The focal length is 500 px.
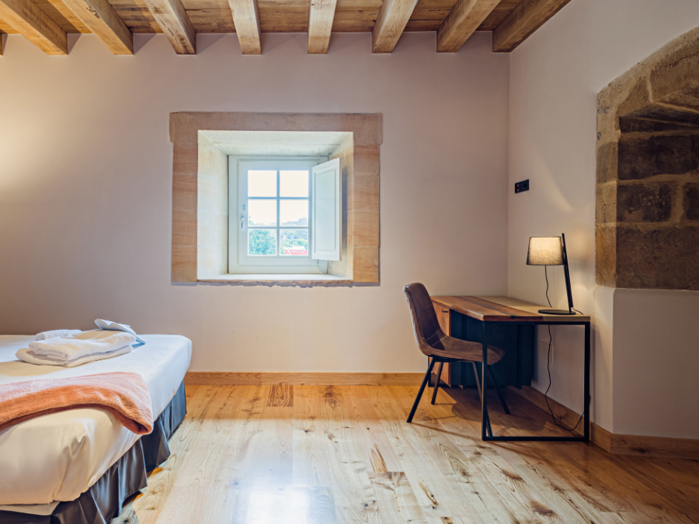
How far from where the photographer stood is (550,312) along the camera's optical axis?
3117 mm

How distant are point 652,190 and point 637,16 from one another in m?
0.89

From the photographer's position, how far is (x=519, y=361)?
149 inches

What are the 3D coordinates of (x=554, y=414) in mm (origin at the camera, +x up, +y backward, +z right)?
(-999, -3471, 1318)

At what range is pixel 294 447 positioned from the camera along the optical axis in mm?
2723

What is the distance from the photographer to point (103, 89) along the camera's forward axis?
377 cm

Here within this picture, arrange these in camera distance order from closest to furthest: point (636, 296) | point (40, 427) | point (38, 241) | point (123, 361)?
point (40, 427), point (123, 361), point (636, 296), point (38, 241)

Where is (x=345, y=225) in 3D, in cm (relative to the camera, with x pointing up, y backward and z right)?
(32, -438, -6)

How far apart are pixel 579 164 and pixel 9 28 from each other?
4144mm

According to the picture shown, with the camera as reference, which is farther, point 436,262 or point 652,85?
point 436,262

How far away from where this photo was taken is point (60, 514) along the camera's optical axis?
158 cm

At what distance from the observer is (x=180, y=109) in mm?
3858

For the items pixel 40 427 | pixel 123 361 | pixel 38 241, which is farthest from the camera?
pixel 38 241

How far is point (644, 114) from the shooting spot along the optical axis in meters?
2.80

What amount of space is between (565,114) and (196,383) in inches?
128

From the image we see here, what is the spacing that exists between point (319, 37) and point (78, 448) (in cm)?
318

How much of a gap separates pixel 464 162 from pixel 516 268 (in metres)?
0.94

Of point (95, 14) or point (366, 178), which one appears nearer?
point (95, 14)

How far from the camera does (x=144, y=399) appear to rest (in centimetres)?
198

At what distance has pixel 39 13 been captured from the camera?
3.27 m

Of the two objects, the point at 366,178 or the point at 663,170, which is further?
the point at 366,178

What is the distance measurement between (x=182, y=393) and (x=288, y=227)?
212 centimetres

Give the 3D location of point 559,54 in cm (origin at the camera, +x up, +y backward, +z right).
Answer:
(135, -345, 134)
